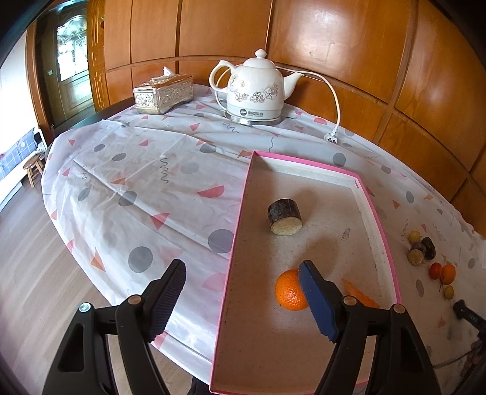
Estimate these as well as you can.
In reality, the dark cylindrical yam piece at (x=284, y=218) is 0.03 metres wide.
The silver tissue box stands 0.10 metres high.
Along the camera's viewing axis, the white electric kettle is 0.36 metres out.
